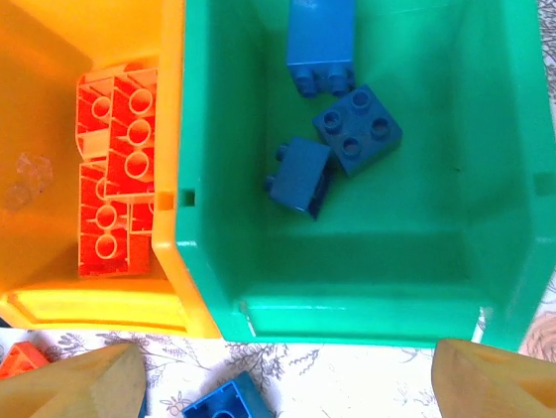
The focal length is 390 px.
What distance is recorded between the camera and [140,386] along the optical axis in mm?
93

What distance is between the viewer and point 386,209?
7.57 inches

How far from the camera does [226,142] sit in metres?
0.15

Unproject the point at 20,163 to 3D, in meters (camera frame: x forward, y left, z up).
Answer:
(0.201, 0.134, 0.024)

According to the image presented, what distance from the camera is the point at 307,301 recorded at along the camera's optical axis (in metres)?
0.15

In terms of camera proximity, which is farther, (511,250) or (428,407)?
(428,407)

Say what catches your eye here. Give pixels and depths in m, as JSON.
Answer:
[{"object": "glossy green bin", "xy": [518, 173], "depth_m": 0.115}]

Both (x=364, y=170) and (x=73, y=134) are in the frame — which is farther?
(x=73, y=134)

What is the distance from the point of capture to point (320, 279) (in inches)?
7.66

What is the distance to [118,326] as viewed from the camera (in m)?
0.19

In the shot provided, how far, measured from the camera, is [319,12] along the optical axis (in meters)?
0.18

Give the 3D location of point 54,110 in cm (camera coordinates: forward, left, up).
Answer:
(22.3, 12.9, 5.7)

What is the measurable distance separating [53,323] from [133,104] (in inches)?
4.65

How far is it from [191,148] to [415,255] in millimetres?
117

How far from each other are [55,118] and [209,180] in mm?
141

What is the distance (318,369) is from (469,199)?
4.29 inches

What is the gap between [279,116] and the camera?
0.21 meters

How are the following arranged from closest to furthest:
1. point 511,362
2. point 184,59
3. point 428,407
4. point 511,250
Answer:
point 511,362 < point 511,250 < point 184,59 < point 428,407
